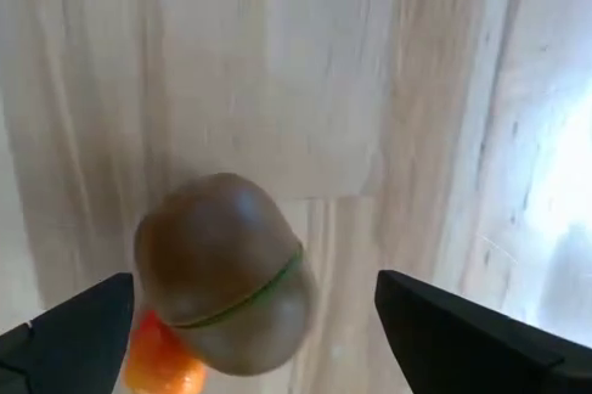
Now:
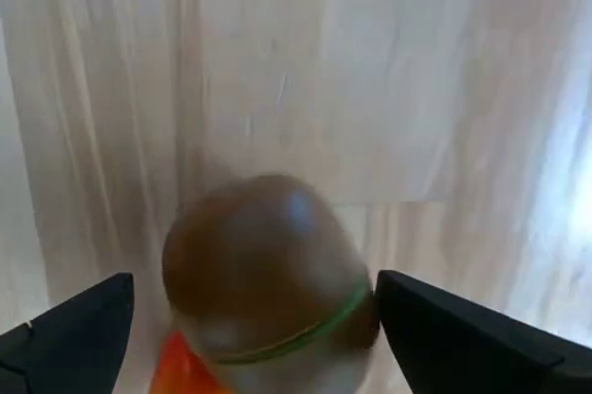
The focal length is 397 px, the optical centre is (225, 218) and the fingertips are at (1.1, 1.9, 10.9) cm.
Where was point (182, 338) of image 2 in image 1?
[154, 312]
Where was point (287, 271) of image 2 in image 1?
[239, 255]
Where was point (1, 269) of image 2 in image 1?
out of view
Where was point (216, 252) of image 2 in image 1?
[178, 241]
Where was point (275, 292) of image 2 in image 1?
[225, 273]
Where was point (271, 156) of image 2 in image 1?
[226, 158]
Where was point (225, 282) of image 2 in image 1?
[186, 266]
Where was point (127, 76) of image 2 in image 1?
[100, 89]
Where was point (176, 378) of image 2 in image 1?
[149, 347]
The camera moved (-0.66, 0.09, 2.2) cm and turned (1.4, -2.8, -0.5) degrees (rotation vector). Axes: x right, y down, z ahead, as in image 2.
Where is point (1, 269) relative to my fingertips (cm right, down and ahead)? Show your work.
In image 1: out of view, so can't triangulate
Depth ~ 12.7 cm
Right of the camera = (x - centre x) * depth / focal length = (1 - 225) * 12.7 / 397 = -7.2 cm
Down from the camera = (y - centre y) * depth / focal length = (269 - 218) * 12.7 / 397 = 1.6 cm
Offset = (right, down, depth) - fingertips = (-7.2, 1.6, 12.7) - (1.1, 1.9, 10.9) = (-8.3, -0.3, 1.8) cm
Would closing now pinch that exact spot? no
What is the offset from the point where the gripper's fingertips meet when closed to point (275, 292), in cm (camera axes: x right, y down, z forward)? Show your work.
In image 1: (225, 273)
Lens distortion: small
With the camera's turn undone = (225, 273) rotated by (-1.4, 2.8, 0.5) degrees = (244, 283)
Parallax in x = 244 - 275 = -31 px
Pixels from centre = 244 - 225 = 19 px
Depth = (focal length * move right - pixels from centre * move ahead) / parallax = (397 * (-0.66) - 19 * 2.2) / (-31) = (-262.02 - 41.8) / (-31) = -303.82 / (-31) = 9.8 cm
Right of the camera = (x - centre x) * depth / focal length = (275 - 225) * 9.8 / 397 = 1.2 cm
Down from the camera = (y - centre y) * depth / focal length = (292 - 218) * 9.8 / 397 = 1.8 cm
Offset = (right, down, depth) - fingertips = (1.2, 1.8, 9.8) - (1.1, 1.9, 10.9) = (0.1, -0.1, -1.1) cm
Would closing now pinch that exact spot? yes
